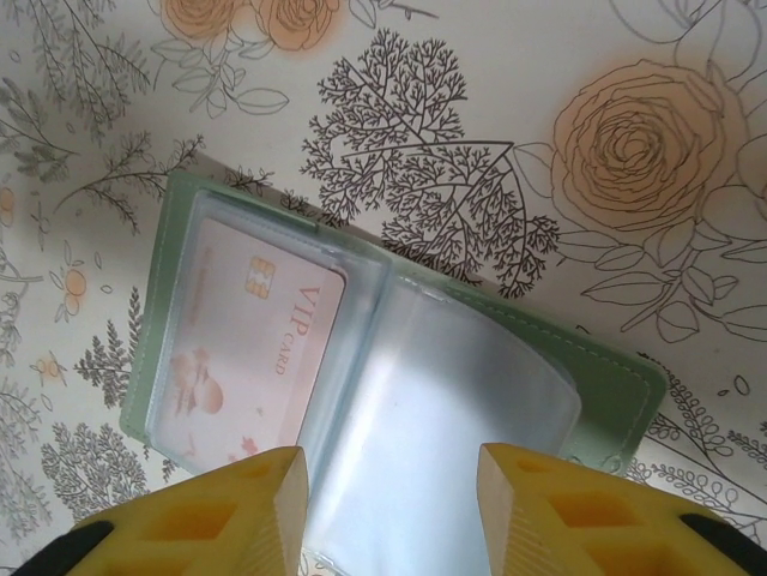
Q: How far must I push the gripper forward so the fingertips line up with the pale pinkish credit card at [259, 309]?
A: 6 cm
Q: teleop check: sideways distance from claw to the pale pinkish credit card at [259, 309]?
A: left 4 cm
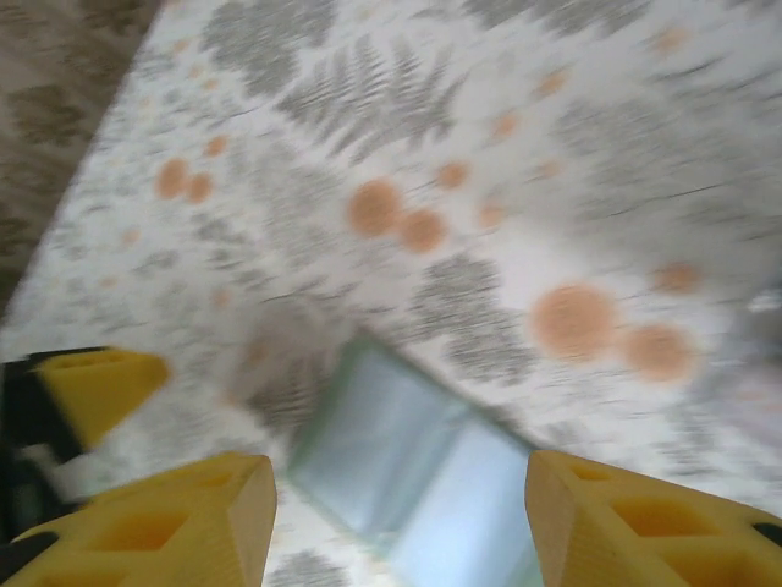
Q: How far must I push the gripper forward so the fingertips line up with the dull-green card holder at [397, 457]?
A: 14 cm
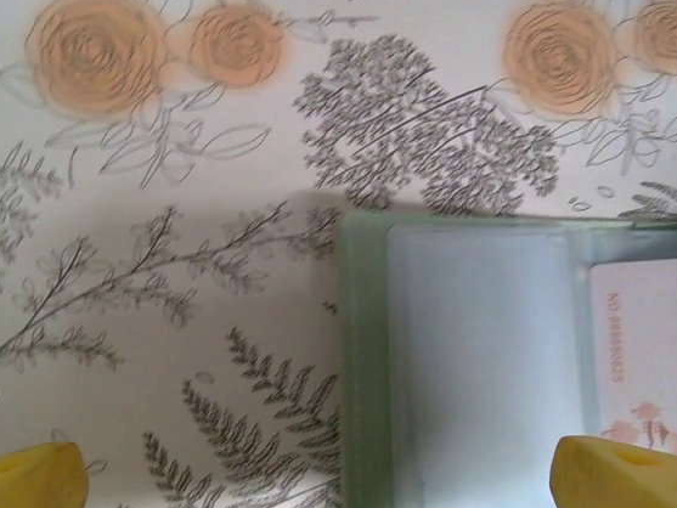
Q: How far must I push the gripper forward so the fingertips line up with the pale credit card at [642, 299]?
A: 7 cm
